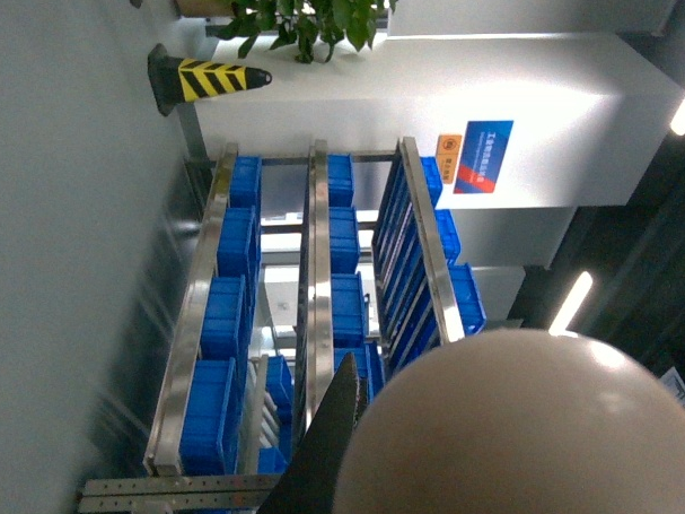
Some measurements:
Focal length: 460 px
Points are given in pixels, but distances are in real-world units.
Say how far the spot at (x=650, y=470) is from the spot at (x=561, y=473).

12 mm

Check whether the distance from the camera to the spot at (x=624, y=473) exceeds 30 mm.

yes

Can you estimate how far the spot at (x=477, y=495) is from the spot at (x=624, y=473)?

21 mm

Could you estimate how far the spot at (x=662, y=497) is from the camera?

60 mm

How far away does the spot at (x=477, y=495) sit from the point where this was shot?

62 mm

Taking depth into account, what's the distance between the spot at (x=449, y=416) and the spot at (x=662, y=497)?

30 mm

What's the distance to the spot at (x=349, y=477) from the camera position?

75 mm

